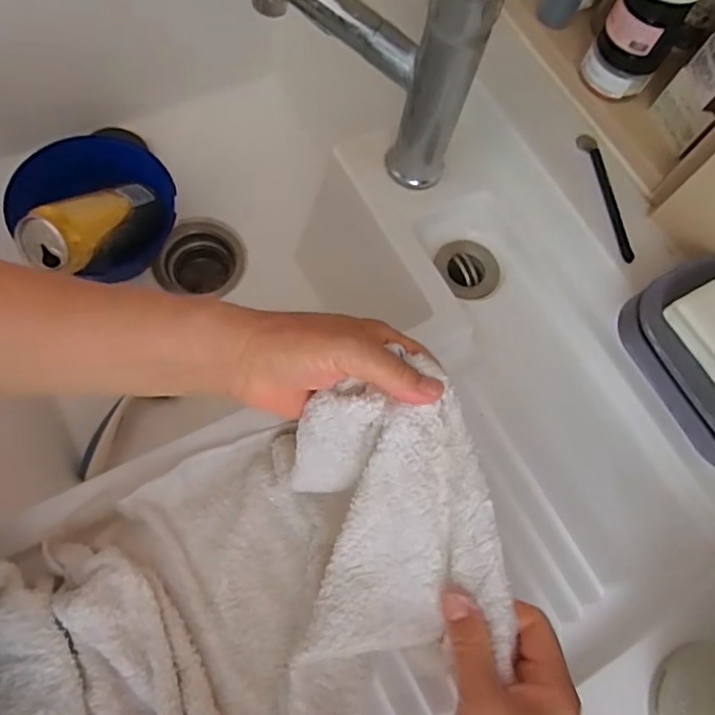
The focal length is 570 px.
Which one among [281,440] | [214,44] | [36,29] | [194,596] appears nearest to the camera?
[194,596]

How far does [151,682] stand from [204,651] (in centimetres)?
3.3

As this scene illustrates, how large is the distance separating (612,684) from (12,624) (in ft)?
1.294

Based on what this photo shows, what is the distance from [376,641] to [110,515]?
195 millimetres

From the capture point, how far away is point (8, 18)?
59.1cm

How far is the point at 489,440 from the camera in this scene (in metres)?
0.458

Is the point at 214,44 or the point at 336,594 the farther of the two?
the point at 214,44

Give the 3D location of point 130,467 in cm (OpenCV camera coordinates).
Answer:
(-15.7, 7.6, 39.3)

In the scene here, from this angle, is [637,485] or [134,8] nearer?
[637,485]

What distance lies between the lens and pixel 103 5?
2.020ft

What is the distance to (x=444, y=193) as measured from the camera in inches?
20.38

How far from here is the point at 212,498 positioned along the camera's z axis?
0.396 meters

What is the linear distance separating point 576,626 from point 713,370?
20.3cm

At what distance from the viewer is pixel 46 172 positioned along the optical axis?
24.46 inches

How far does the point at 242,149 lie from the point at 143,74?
0.143 m

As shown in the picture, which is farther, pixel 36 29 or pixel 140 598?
pixel 36 29

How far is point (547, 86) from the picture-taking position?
0.512 meters

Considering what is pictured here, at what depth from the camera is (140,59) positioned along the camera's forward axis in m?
0.675

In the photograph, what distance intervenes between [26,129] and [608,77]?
64.7 cm

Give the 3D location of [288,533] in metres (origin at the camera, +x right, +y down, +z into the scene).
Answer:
(-0.048, 0.122, 0.392)

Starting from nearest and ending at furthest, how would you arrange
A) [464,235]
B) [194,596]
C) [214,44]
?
1. [194,596]
2. [464,235]
3. [214,44]

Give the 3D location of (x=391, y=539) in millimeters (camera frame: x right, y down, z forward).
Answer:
(20, 106, 329)

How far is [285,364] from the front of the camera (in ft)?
1.016
